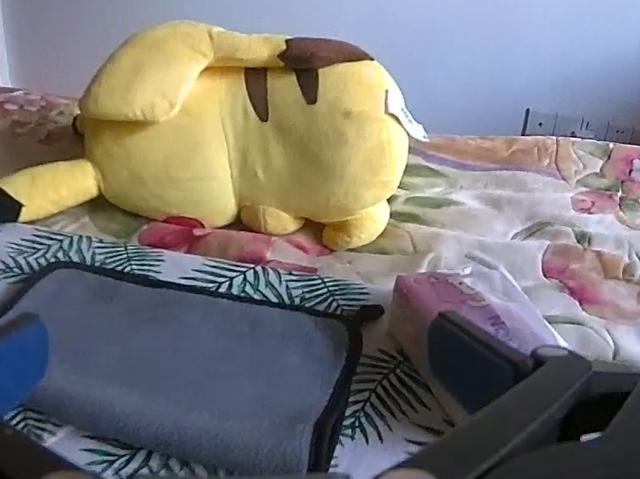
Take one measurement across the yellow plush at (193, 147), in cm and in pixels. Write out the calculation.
Actual span ≈ 22.1 cm
Endpoints: (188, 215), (203, 24)
Apparent span = √((203 - 188)² + (215 - 24)²) = 192 px
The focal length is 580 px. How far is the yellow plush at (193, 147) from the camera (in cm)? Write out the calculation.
Distance from the camera = focal length × actual span / apparent span = 580 × 22.1 / 192 = 66.8 cm
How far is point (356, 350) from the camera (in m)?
0.438
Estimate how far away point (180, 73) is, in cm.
62.5
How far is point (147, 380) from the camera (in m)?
0.401
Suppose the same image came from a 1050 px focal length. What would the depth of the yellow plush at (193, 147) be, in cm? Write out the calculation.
Distance from the camera = focal length × actual span / apparent span = 1050 × 22.1 / 192 = 120.9 cm
